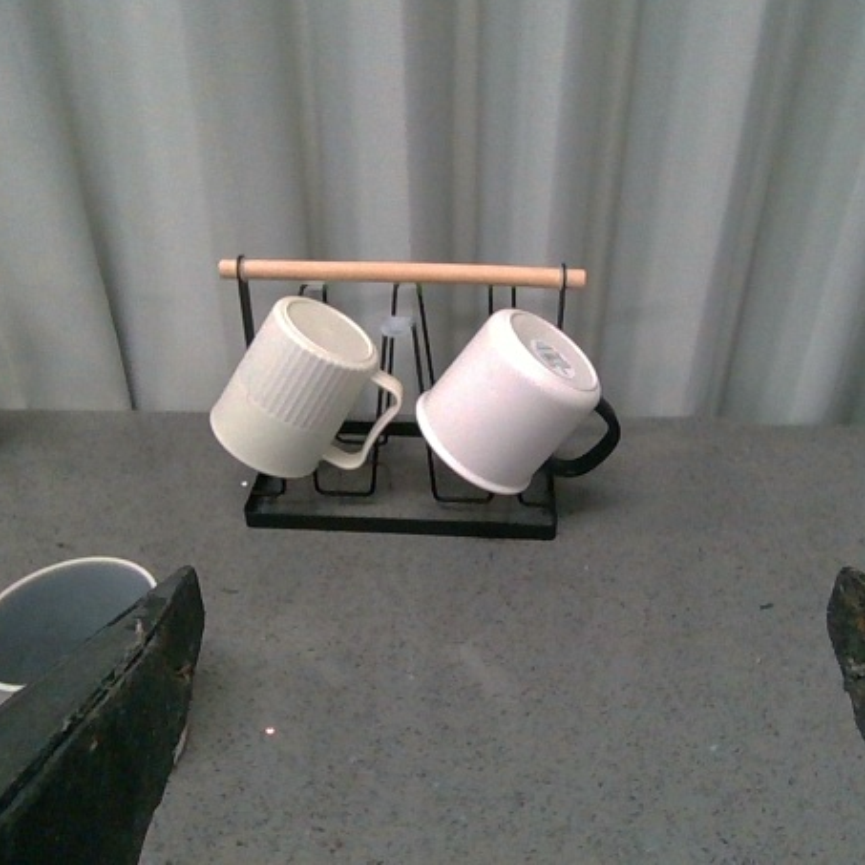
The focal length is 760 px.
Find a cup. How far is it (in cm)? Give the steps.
Pixel: (304, 373)
Edges: (266, 472), (356, 326)
Span in pixels = sqrt((356 - 266)**2 + (472 - 326)**2) = 172 px
True span ~ 11.3 cm
Distance = focal length * true span / span in pixels = 760 * 11.3 / 172 = 49.9 cm
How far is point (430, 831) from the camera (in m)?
0.359
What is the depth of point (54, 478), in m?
0.605
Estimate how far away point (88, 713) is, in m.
0.072
